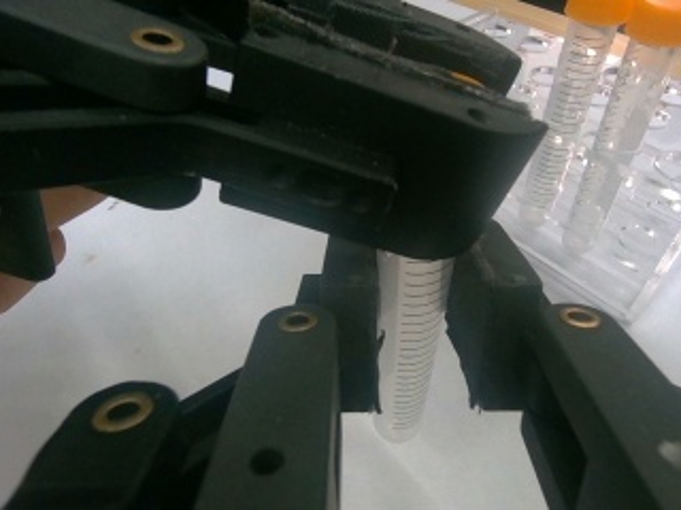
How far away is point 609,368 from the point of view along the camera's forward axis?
0.193 ft

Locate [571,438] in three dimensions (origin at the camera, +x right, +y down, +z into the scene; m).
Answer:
(0.036, 0.028, 0.068)

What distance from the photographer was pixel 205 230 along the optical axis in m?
0.257

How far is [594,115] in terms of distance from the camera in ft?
0.575

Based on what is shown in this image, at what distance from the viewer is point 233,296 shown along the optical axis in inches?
8.88

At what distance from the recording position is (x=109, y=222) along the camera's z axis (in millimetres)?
269

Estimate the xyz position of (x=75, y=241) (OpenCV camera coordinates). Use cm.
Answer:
(-14.2, -0.7, 26.0)

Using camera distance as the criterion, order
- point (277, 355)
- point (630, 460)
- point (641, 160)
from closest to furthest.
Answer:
point (630, 460) → point (277, 355) → point (641, 160)

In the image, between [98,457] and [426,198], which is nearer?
[98,457]

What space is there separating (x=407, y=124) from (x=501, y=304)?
3.3 centimetres

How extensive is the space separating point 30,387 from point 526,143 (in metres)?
0.215

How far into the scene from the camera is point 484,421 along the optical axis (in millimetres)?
174

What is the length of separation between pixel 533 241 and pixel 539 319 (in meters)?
0.170

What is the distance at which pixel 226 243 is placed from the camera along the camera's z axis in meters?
0.250

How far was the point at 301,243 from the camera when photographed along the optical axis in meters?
0.246

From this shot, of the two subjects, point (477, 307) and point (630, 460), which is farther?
point (477, 307)

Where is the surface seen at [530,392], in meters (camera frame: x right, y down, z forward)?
(0.033, 0.024, 0.077)

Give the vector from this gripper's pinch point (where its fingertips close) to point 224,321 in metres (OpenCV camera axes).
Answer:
(-0.070, 0.024, 0.105)

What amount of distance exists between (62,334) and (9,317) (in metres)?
0.031

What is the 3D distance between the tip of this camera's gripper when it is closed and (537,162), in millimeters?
119

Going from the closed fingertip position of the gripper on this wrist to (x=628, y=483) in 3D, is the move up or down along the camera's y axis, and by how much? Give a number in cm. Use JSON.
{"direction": "down", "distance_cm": 1.7}

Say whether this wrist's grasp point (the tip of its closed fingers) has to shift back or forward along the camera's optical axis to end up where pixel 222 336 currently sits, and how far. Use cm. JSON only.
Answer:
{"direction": "forward", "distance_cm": 9.9}

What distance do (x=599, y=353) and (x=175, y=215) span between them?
24.4 cm

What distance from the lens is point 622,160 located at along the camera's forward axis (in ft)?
0.542

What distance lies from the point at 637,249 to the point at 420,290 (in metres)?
0.140

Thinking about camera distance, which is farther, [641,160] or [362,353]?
[641,160]

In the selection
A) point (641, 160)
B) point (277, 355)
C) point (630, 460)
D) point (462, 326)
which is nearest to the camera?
point (630, 460)
